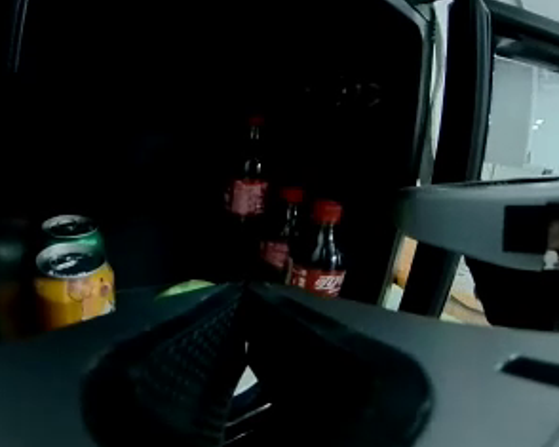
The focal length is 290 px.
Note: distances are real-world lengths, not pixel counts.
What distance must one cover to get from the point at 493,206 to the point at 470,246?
2.1 centimetres

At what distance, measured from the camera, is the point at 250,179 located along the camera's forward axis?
0.344 metres

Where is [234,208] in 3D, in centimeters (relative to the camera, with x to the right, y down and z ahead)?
(-5.4, -1.7, 35.2)

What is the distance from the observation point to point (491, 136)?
0.847 ft

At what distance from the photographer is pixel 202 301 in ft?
0.307

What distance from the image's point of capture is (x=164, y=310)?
0.082 meters

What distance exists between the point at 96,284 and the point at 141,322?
0.152 m

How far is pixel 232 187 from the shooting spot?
0.344m

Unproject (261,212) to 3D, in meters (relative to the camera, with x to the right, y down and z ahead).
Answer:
(-0.022, -0.013, 0.359)

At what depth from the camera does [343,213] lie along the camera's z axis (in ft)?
1.044

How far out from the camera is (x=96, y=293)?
19.0 centimetres

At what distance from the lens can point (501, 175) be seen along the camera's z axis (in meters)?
0.280

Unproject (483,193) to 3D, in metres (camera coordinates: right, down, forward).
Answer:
(0.096, -0.009, 0.124)

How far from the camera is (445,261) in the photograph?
26.5 centimetres
